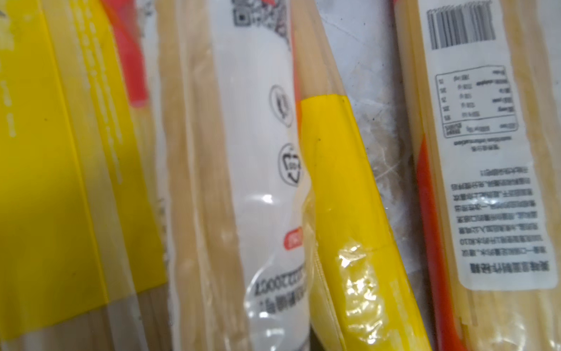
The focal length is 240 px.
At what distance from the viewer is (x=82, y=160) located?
0.290ft

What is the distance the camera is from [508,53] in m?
0.130

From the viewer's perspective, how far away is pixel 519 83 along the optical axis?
0.417 feet

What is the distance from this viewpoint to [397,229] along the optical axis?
135 mm

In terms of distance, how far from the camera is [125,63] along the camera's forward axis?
0.101 metres

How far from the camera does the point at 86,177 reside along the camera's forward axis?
0.287 ft

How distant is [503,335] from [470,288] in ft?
0.065

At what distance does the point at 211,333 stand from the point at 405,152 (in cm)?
13.2

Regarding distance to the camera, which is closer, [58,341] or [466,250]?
[58,341]

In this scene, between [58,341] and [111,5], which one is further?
[111,5]

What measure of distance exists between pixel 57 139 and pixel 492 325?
192 mm

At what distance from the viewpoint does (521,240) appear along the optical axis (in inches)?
4.38

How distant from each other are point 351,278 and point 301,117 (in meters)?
0.066

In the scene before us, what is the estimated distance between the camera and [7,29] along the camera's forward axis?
3.54 inches

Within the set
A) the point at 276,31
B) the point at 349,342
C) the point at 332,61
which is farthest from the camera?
the point at 332,61

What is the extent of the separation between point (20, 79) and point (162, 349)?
0.381 feet

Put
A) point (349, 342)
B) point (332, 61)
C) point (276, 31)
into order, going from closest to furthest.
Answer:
point (276, 31) < point (349, 342) < point (332, 61)

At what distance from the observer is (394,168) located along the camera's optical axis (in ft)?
0.462

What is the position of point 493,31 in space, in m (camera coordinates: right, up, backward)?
(0.098, 0.062, -0.132)

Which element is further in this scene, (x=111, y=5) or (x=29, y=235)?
(x=111, y=5)

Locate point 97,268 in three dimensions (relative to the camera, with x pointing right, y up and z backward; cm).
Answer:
(-7.1, -3.3, -8.2)

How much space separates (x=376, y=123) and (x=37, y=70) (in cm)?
16.2

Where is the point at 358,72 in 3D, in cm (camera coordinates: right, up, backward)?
(4.3, 5.4, -14.8)
